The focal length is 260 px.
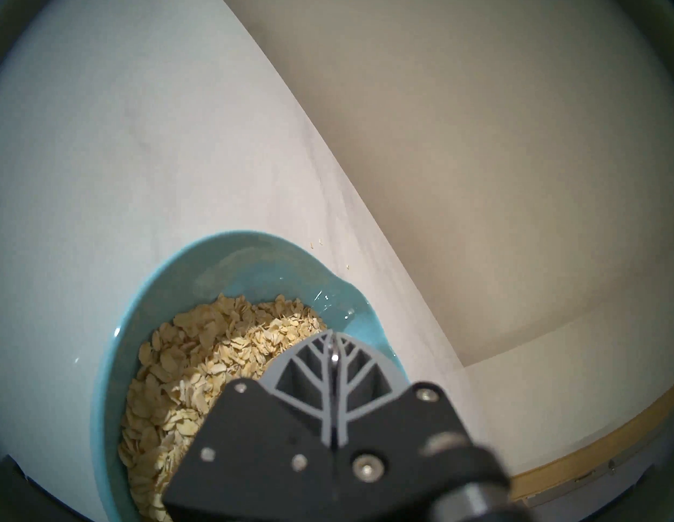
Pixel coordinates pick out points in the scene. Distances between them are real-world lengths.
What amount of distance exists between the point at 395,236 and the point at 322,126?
473 mm

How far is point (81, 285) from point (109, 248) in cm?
2.5

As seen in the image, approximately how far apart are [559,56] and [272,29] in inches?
36.47

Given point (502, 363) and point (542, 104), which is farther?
point (502, 363)

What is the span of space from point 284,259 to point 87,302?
0.104 meters

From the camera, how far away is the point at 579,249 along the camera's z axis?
94.5 centimetres

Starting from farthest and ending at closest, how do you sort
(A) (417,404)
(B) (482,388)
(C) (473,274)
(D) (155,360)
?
(B) (482,388) → (C) (473,274) → (D) (155,360) → (A) (417,404)

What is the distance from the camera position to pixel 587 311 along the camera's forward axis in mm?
1081

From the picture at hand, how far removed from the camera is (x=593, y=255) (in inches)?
37.23

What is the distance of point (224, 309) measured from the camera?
0.143m

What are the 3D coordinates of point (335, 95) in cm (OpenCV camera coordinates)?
(-0.4, -52.5, 79.5)

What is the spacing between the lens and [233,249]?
0.420ft

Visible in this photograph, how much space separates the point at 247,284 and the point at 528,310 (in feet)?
4.428

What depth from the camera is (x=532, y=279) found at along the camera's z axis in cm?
103.6

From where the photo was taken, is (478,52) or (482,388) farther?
(482,388)

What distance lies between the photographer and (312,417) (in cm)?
6.7

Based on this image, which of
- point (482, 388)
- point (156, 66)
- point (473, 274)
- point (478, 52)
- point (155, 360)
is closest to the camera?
point (155, 360)

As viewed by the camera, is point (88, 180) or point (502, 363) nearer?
point (88, 180)

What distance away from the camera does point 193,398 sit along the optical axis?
0.100 meters

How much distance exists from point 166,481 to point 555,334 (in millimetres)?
1573

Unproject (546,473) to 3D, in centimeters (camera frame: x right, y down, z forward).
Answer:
(90.0, 90.7, 84.4)

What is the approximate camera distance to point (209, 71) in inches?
11.87

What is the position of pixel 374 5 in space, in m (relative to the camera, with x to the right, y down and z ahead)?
(0.113, -0.757, 0.651)
